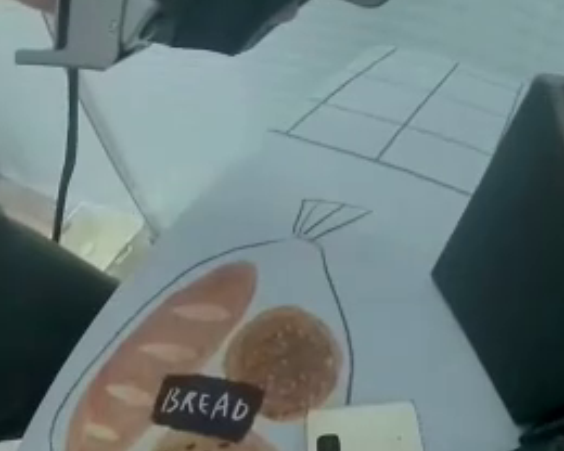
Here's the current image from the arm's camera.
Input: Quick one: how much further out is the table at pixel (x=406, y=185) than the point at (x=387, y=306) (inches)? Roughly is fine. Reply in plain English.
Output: Close to 2 inches.
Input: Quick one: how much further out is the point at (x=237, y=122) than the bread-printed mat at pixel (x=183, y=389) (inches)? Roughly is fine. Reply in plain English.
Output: Close to 20 inches.
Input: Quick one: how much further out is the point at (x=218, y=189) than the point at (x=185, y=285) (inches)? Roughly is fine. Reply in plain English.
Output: Close to 2 inches.
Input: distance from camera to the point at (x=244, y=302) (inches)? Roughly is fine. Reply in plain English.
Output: That's 6 inches.
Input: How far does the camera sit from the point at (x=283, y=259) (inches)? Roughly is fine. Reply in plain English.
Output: Close to 7 inches.
